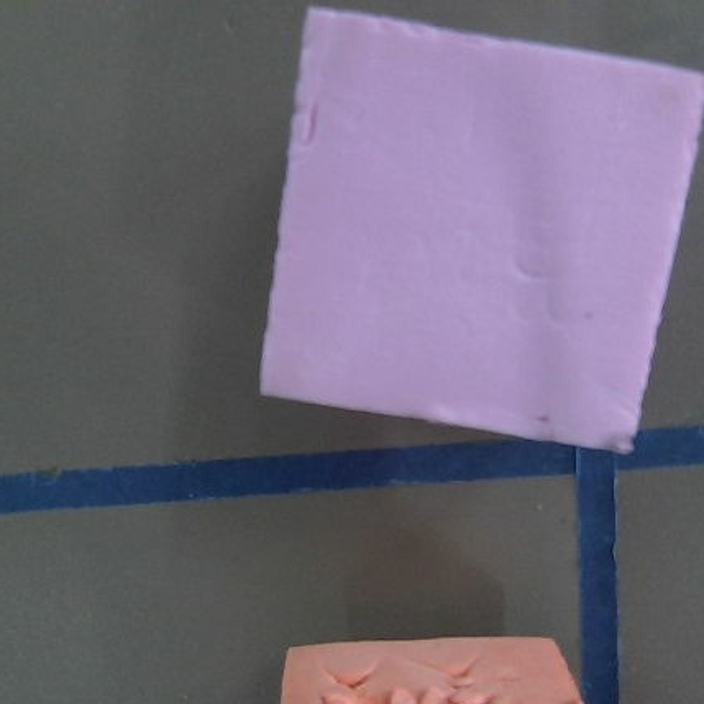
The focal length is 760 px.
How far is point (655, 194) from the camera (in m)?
0.118
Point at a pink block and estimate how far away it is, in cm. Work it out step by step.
Location: (484, 201)
Edge pixels: (283, 199), (670, 263)
Size in the image = sqrt((670 - 283)**2 + (263 - 199)**2) = 392 px
Real size ~ 6.1 cm
Distance = focal length * real size / size in the image = 760 * 6.1 / 392 = 11.8 cm
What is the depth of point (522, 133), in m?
0.116
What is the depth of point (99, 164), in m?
0.173
